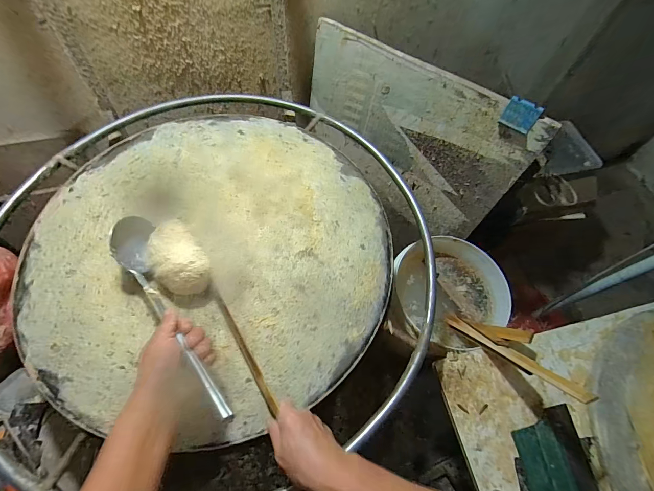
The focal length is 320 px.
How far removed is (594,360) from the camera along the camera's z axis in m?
0.700

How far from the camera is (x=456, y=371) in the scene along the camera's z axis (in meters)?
0.673

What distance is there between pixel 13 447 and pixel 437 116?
43.32 inches

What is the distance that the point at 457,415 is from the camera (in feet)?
2.089

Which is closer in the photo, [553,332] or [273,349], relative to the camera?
[273,349]

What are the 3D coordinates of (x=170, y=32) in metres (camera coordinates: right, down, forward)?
(-0.357, -0.485, 0.723)

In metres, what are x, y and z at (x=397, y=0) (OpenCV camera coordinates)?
(0.182, -0.634, 0.822)

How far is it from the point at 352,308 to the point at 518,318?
3.836 feet

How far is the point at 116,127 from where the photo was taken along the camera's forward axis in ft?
2.400

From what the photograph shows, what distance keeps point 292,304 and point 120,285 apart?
0.937 ft

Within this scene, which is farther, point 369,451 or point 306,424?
point 369,451

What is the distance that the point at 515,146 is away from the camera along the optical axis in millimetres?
720

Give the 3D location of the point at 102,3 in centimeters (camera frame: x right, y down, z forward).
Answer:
(-45.9, -49.5, 65.0)

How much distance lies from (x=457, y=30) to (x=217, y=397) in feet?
3.718

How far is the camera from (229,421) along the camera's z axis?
0.450 metres

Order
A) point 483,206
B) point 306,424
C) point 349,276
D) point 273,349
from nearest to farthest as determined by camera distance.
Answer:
point 306,424, point 273,349, point 349,276, point 483,206

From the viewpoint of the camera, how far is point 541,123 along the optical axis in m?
0.658

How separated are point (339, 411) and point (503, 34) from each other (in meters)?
1.287

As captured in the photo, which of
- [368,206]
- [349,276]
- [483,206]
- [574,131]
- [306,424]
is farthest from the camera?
[574,131]

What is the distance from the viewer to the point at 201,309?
1.694 feet

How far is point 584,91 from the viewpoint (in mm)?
1223

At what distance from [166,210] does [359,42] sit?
59.1cm

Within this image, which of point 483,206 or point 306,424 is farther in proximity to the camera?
point 483,206
